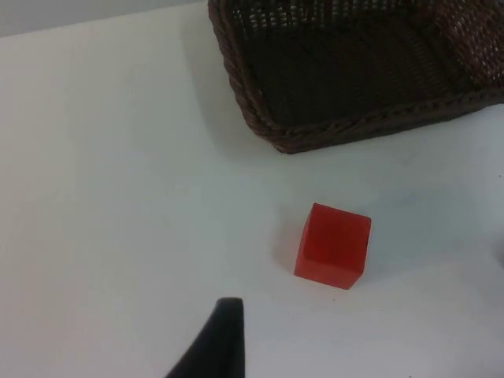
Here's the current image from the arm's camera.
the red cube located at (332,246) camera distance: 379 mm.
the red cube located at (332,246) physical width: 52 mm.
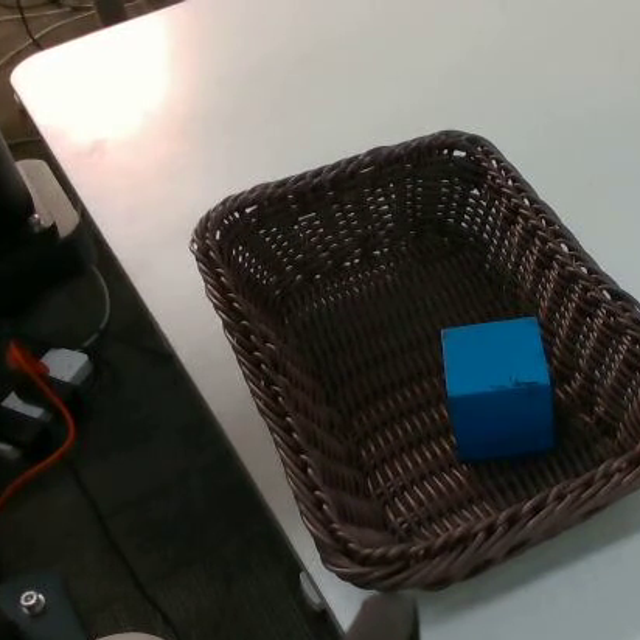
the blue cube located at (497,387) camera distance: 449 mm.
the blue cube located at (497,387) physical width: 49 mm.
